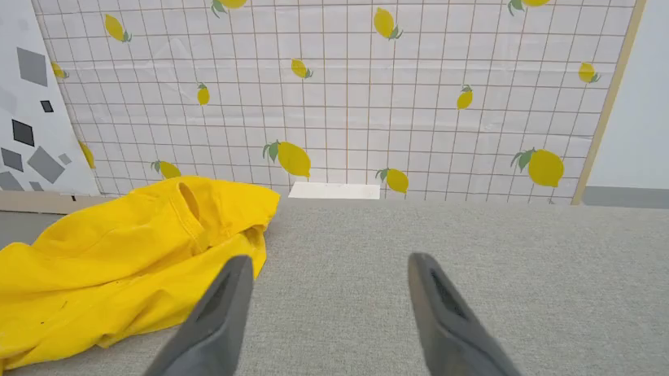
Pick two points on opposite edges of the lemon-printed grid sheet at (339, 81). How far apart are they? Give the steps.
True span ≈ 121.1 cm
Edge pixels: (60, 81), (610, 81)
Apparent span = 610 − 60 = 550 px
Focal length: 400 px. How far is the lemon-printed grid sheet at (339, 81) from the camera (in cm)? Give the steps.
Depth = focal length × true span ÷ apparent span = 400 × 121.1 ÷ 550 = 88.1 cm
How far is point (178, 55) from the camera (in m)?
0.87
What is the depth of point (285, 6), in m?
0.79
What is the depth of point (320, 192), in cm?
95.6
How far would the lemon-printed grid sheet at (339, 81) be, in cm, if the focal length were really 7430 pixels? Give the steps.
Depth = focal length × true span ÷ apparent span = 7430 × 121.1 ÷ 550 = 1636.0 cm
